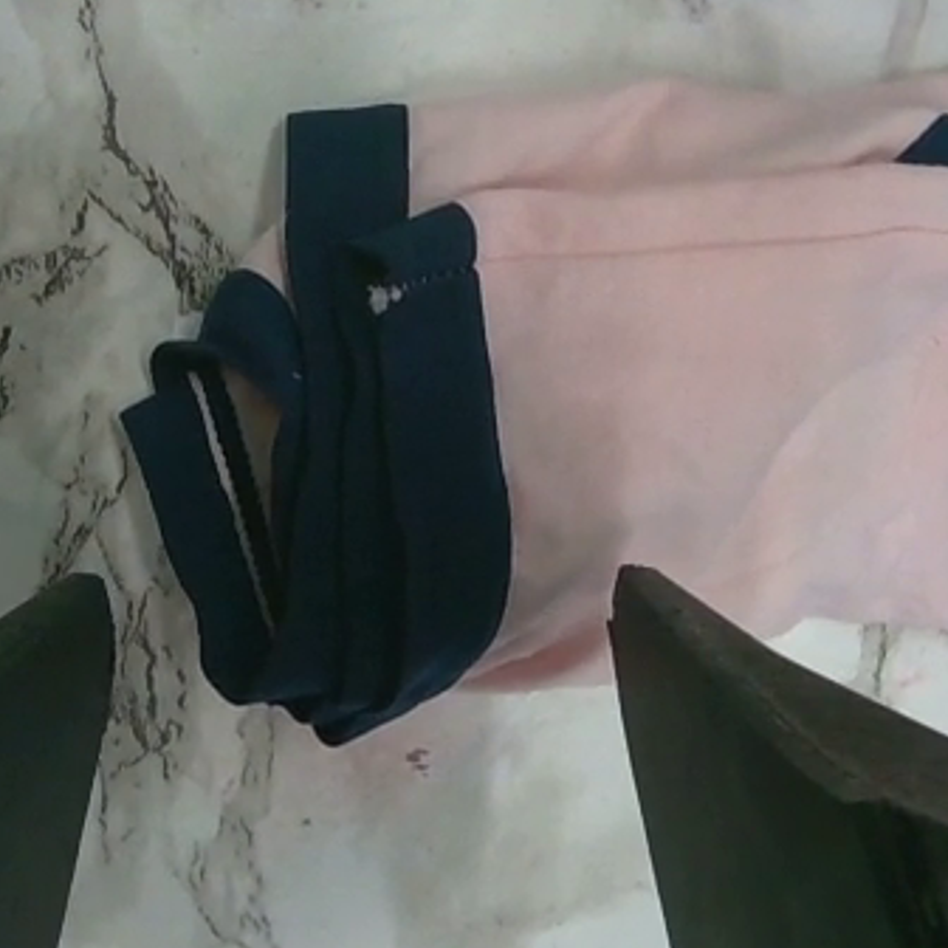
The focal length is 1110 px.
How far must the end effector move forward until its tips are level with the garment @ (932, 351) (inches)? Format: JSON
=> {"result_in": 1.5}
